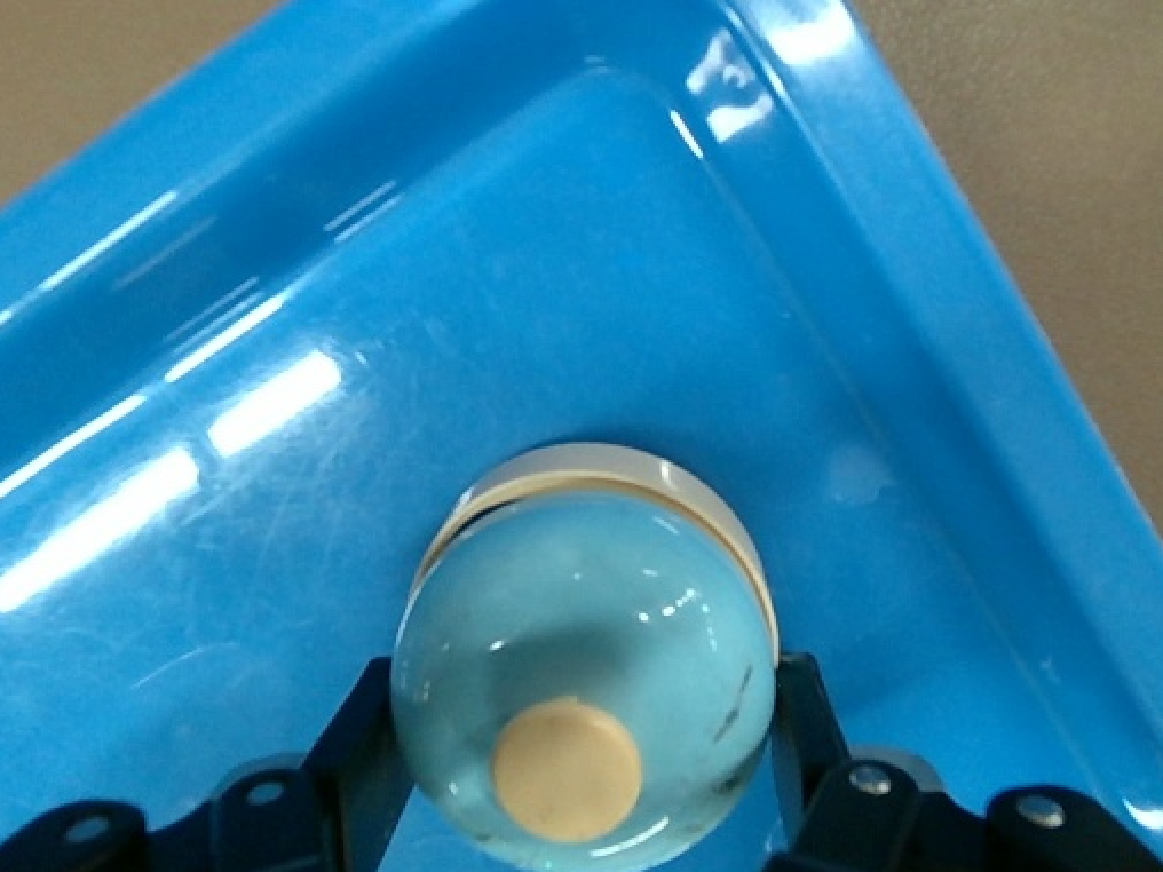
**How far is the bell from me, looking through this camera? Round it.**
12cm

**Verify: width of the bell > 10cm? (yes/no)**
no

